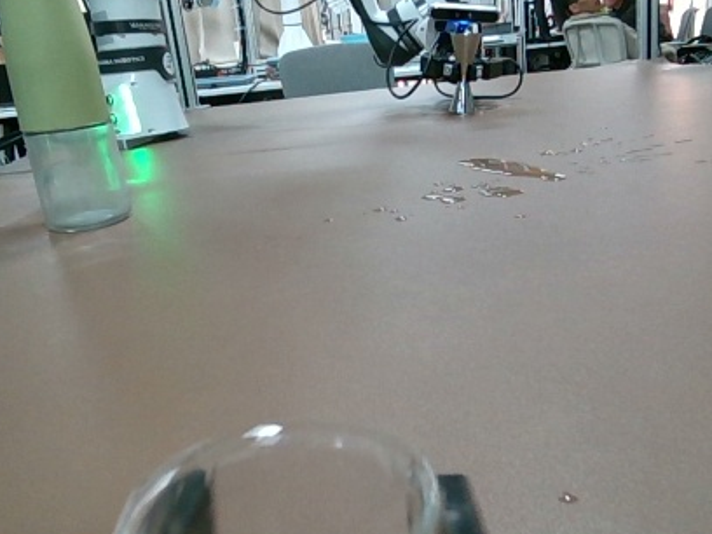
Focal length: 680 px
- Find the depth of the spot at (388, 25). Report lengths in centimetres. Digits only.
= 108.6
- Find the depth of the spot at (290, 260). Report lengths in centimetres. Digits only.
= 42.9
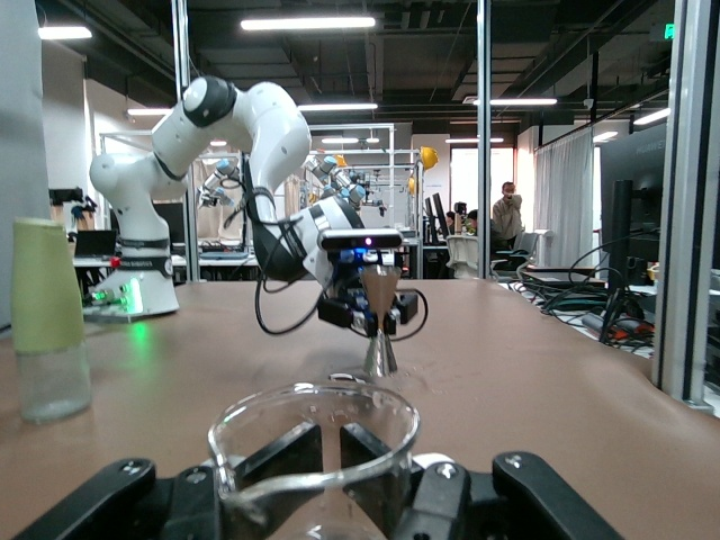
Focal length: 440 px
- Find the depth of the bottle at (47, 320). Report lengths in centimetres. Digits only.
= 49.4
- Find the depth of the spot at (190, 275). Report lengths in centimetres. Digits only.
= 175.0
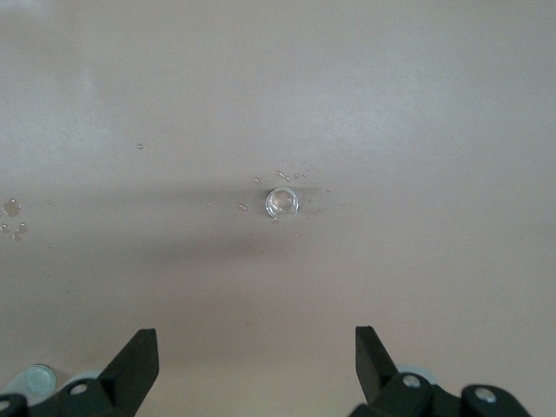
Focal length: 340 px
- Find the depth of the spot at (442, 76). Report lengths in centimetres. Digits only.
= 54.6
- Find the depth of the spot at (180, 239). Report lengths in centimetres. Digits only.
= 61.7
